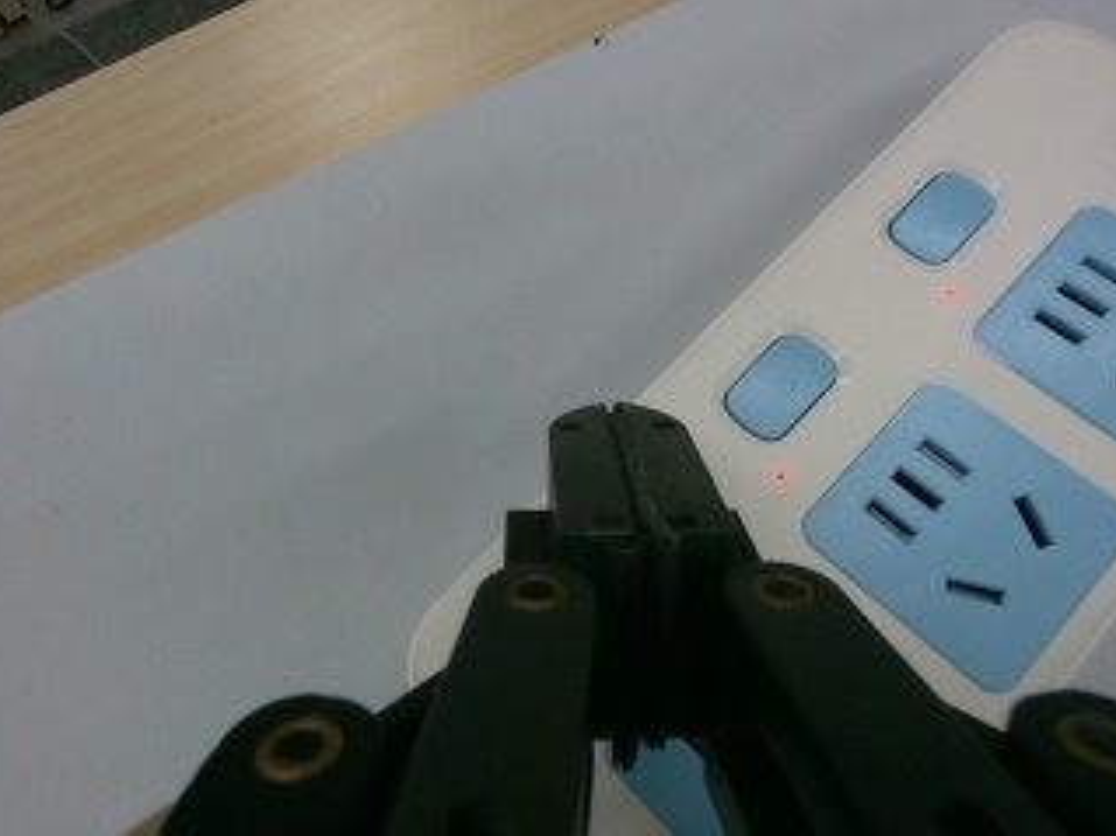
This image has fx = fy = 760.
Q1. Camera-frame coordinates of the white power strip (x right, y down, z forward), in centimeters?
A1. 6.5, -0.4, 11.5

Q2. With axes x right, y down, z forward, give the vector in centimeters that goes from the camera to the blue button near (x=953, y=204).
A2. 6.8, -3.6, 12.7

